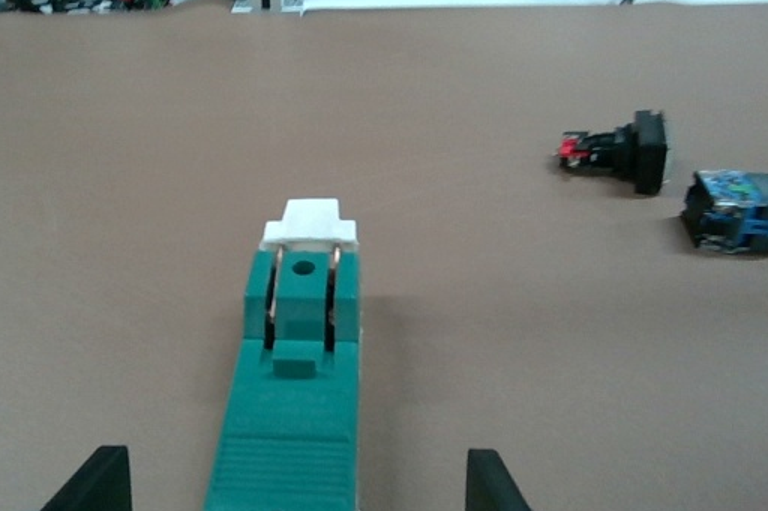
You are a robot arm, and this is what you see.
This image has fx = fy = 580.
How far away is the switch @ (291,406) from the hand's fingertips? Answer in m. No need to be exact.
0.03 m
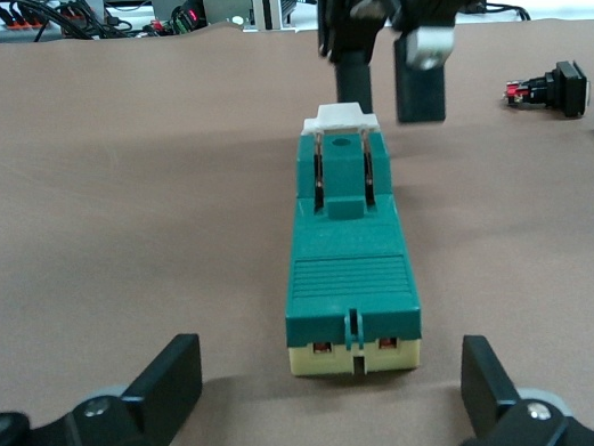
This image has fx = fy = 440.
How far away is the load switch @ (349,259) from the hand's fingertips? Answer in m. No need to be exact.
0.04 m
